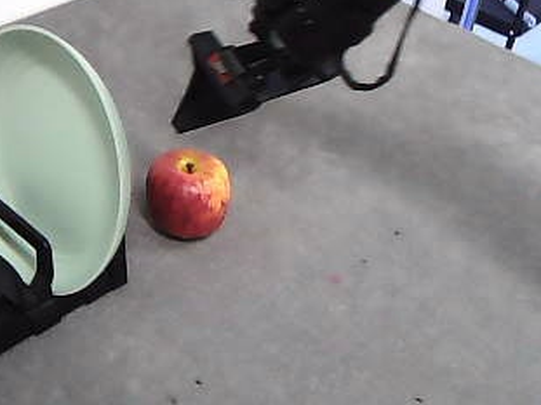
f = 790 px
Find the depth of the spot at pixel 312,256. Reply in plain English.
The z-distance from the camera to the spot at pixel 312,256 is 69.6 cm.
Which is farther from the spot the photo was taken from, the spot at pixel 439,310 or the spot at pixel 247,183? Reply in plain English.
When the spot at pixel 439,310 and the spot at pixel 247,183 are compared by camera distance, the farther is the spot at pixel 247,183.
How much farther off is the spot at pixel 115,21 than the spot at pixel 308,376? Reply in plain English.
Subtracting the depth of the spot at pixel 308,376 from that of the spot at pixel 115,21 gives 38.6 cm.
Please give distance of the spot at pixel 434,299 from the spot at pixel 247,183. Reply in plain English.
Between the spot at pixel 434,299 and the spot at pixel 247,183, the distance is 21.4 cm.
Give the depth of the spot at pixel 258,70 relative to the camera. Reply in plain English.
The z-distance from the camera to the spot at pixel 258,70 is 57.9 cm.
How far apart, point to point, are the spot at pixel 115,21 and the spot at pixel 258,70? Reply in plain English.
Between the spot at pixel 115,21 and the spot at pixel 258,70, the distance is 45.6 cm.
